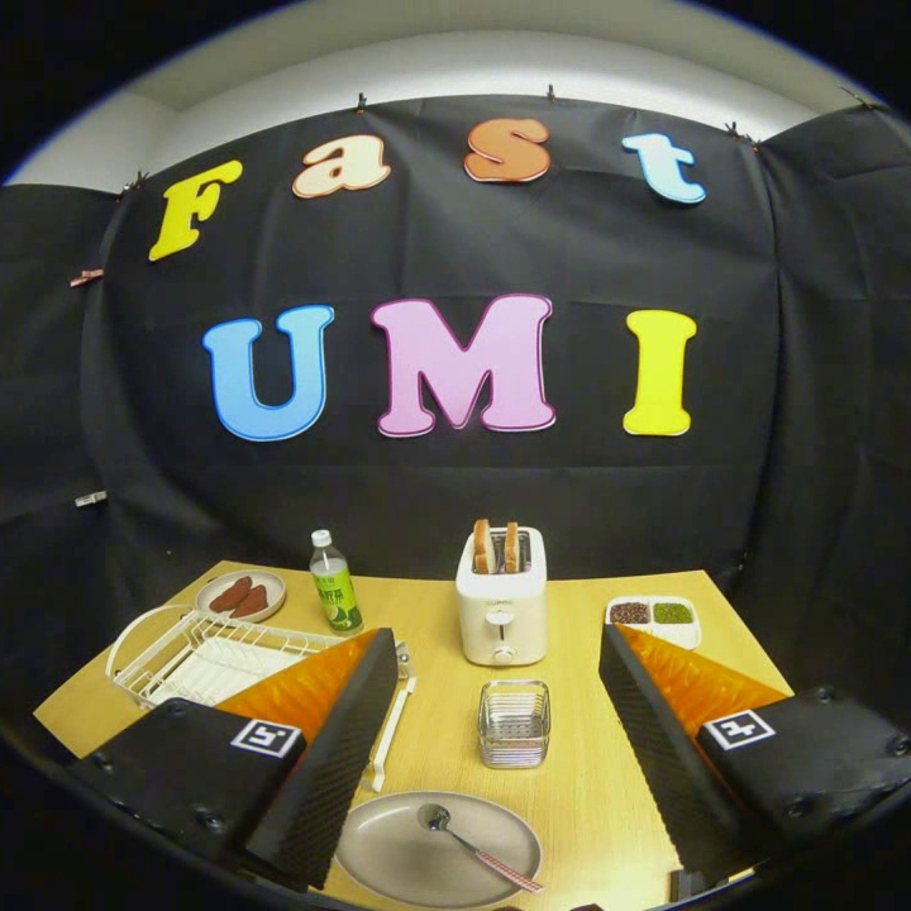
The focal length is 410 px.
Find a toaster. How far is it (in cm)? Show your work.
Pixel: (502, 595)
Endpoints: (458, 597), (544, 595)
Apparent size = √((544 − 458)² + (597 − 595)²) = 86 px
Actual size ≈ 10.9 cm
Depth = focal length × actual size ÷ apparent size = 410 × 10.9 ÷ 86 = 52.0 cm
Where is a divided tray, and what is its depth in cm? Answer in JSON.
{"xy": [652, 614], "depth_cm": 62.2}
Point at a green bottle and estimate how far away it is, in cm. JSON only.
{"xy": [334, 582], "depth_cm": 57.0}
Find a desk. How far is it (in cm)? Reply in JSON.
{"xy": [585, 772], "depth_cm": 33.3}
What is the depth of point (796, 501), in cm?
80.6
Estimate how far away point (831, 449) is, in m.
0.70
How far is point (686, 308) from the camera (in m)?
0.76
